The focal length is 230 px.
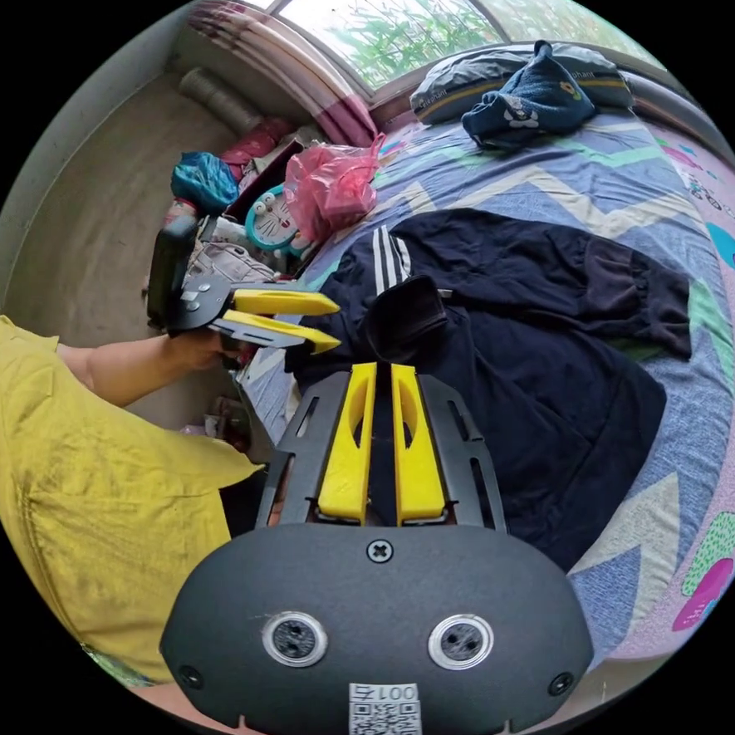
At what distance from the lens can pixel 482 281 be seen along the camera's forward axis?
29.1 centimetres

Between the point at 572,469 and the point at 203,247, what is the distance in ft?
4.211

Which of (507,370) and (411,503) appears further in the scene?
(507,370)

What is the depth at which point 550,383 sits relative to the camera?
0.198 metres

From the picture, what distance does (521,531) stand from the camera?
159 millimetres

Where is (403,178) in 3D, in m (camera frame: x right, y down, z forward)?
(0.111, -0.623, 0.624)

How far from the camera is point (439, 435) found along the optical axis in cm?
7.9

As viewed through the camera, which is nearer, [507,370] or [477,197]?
[507,370]

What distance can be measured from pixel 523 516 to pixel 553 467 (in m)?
0.055

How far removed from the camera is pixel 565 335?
20.4 cm

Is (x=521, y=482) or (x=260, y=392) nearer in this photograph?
(x=521, y=482)

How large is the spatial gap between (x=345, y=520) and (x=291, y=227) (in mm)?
1054

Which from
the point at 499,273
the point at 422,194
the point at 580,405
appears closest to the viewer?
the point at 580,405

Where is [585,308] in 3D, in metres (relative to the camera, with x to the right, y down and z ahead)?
(0.251, -0.070, 0.194)

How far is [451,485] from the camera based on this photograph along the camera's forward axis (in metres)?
0.063

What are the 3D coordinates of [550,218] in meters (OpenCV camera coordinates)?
(0.291, -0.242, 0.260)

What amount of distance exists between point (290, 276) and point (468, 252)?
2.489 ft

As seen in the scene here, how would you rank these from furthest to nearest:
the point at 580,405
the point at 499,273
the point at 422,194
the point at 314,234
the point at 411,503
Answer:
1. the point at 314,234
2. the point at 422,194
3. the point at 499,273
4. the point at 580,405
5. the point at 411,503

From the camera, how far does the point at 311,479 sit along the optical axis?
6.6cm

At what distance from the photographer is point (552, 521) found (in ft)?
0.478

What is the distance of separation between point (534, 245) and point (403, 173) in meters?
0.640

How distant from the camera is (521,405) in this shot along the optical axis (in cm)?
20.9

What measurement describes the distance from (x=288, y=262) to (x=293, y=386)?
700 millimetres
